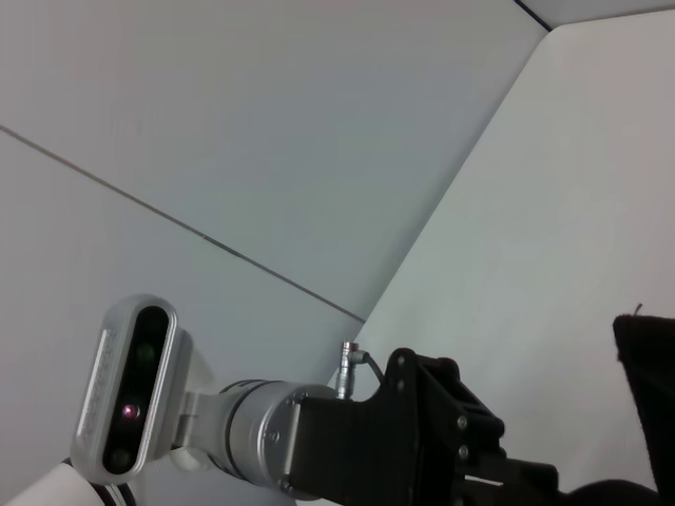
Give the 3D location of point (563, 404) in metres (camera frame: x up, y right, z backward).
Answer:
(-0.107, 0.156, -0.459)

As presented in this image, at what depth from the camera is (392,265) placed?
30.80 inches

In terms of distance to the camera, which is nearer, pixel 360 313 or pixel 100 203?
pixel 100 203

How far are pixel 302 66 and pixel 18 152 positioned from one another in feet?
0.968

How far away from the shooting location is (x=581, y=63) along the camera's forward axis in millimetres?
657

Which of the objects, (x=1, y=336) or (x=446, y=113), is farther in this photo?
(x=446, y=113)

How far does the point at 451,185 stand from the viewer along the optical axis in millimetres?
754

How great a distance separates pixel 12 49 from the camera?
0.596 metres

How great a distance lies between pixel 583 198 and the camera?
0.548 metres

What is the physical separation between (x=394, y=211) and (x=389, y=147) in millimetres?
77

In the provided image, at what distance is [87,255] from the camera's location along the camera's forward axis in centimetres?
66.5

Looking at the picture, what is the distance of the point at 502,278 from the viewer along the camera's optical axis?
586mm

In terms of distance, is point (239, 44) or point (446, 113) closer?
point (239, 44)

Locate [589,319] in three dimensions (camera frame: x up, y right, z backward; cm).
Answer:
(-4.9, 18.1, -47.7)

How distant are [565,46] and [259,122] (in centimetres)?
34.1

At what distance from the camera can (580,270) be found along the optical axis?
0.509m

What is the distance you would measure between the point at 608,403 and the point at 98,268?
0.504m

